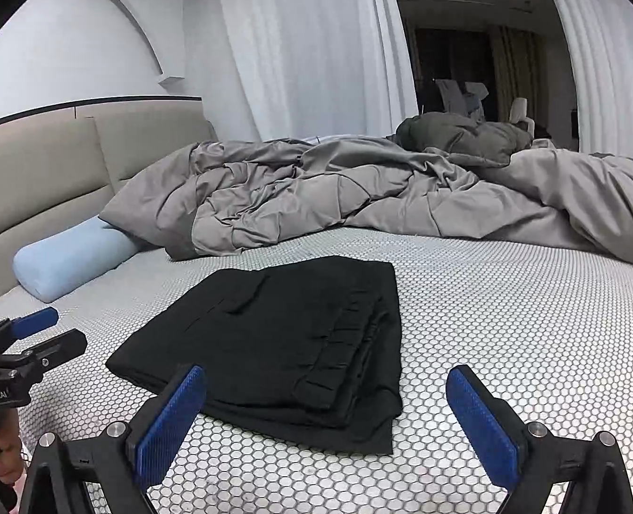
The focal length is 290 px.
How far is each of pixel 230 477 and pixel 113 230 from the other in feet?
2.602

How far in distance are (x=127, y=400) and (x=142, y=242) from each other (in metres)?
0.683

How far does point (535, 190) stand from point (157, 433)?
697 millimetres

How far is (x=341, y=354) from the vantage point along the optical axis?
0.228 metres

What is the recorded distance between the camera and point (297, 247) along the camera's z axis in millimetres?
604

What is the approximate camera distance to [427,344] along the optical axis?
0.882 feet

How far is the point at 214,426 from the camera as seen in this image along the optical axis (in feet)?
0.623

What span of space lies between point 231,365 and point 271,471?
0.103 m

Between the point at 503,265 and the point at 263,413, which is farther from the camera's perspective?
the point at 503,265

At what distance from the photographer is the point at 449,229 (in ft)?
1.801

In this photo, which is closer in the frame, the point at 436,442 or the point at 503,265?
the point at 436,442

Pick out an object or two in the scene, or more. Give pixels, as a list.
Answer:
- beige headboard (53,164)

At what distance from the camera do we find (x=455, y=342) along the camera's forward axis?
0.264 metres

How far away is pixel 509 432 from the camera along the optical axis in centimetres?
5.9

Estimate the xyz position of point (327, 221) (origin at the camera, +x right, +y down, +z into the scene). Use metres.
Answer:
(0.026, -0.084, 0.679)

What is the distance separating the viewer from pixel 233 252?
24.76 inches

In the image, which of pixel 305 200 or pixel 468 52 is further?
pixel 468 52

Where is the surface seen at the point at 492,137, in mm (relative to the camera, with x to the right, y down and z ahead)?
(458, -326, 617)
